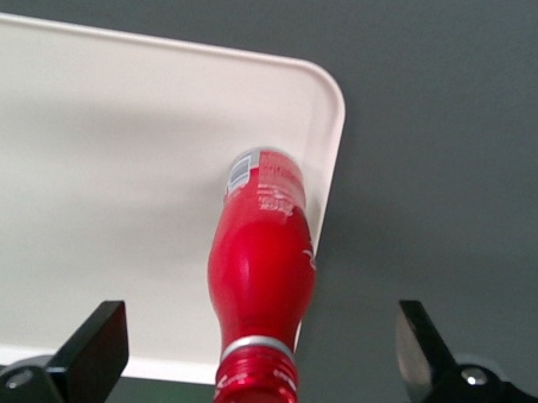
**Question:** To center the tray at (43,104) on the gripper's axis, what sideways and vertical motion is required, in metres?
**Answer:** It's 0.145m to the left and 0.066m up.

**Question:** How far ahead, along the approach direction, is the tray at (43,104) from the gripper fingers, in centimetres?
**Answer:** Something like 14.2cm.

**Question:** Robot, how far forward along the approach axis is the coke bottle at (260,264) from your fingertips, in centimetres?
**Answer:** Around 3.8cm to go.

